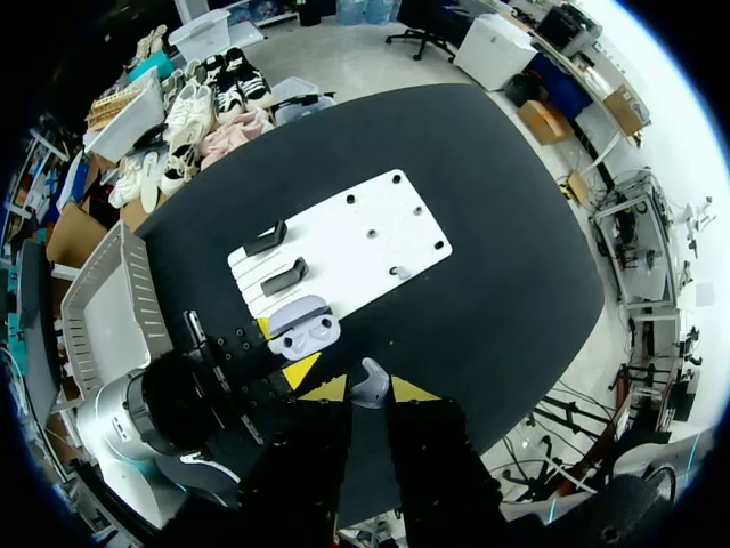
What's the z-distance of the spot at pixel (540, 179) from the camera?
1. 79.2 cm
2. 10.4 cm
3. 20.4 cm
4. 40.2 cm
4
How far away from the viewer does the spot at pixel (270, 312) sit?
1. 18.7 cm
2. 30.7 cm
2
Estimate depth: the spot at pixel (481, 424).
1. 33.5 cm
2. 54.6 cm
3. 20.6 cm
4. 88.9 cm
1
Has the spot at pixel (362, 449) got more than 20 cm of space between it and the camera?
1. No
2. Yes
2
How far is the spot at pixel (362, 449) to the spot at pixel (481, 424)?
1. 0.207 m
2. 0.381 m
1
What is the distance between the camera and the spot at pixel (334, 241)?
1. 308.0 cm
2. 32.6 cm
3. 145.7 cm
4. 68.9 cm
2
